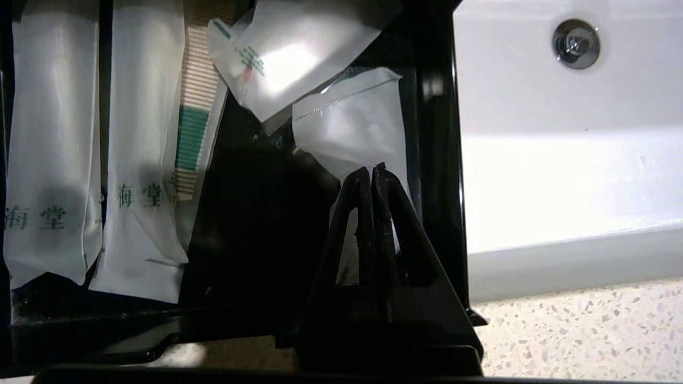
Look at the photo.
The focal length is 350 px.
Is the separation between pixel (145, 209) and the camera under 20 cm?

yes

Say how far pixel (472, 62) is from pixel (447, 103). [cm]

24.7 cm

in the picture how much farther away pixel (189, 353) is than pixel (79, 252)
[cm]

2.7 cm

For pixel (472, 62) and pixel (447, 103), whose distance to the camera is larger?

pixel (472, 62)

